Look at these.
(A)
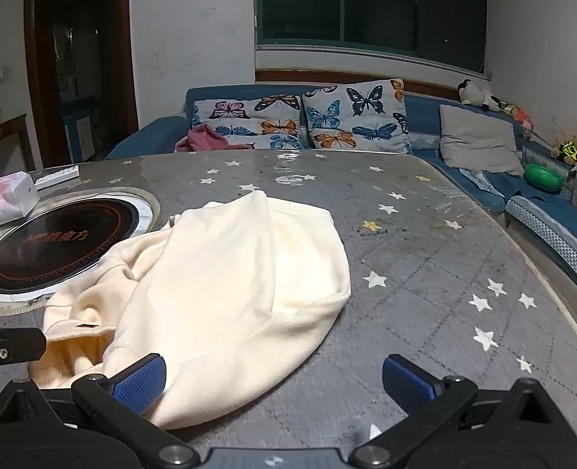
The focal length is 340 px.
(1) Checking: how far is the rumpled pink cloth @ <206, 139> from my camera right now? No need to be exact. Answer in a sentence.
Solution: From where the picture was taken, the rumpled pink cloth @ <206, 139> is about 5 feet away.
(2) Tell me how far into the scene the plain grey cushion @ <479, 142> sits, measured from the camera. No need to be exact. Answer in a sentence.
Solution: From where the picture was taken, the plain grey cushion @ <479, 142> is about 6 feet away.
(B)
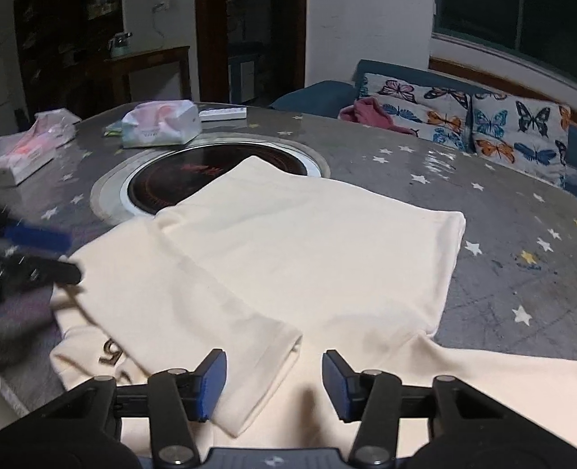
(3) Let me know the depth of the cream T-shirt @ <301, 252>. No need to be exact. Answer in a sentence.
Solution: The camera is separated from the cream T-shirt @ <301, 252> by 1 foot.
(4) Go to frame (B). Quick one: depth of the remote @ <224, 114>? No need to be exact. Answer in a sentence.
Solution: The remote @ <224, 114> appears at a camera distance of 2 feet.
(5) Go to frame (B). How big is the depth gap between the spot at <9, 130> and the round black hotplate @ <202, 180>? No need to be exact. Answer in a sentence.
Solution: The front-to-back separation from the round black hotplate @ <202, 180> back to the spot at <9, 130> is 8 feet.
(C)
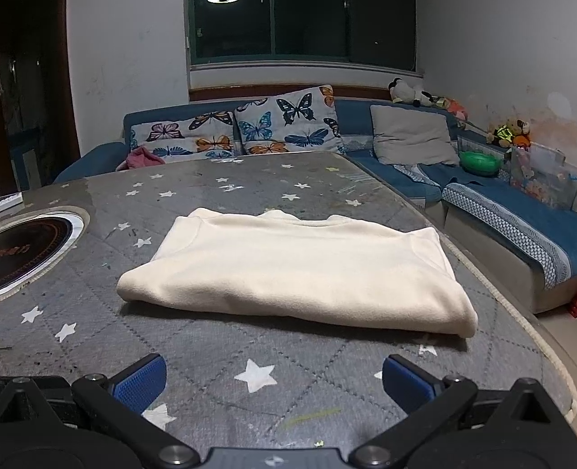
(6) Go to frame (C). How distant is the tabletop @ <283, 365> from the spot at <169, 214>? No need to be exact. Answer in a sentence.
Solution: The segment joining the spot at <169, 214> and the tabletop @ <283, 365> has a length of 1 foot.
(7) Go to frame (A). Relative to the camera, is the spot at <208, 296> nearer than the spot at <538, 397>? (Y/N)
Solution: N
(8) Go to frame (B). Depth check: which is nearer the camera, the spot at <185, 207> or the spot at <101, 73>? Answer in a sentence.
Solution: Between the spot at <185, 207> and the spot at <101, 73>, the lens is nearest to the spot at <185, 207>.
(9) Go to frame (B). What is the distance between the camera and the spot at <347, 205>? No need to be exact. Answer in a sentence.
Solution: Measured from the camera, the spot at <347, 205> is 1 foot away.
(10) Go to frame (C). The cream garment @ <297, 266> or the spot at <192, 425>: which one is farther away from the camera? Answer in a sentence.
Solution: Of the two, the cream garment @ <297, 266> and the spot at <192, 425>, the farther is the cream garment @ <297, 266>.
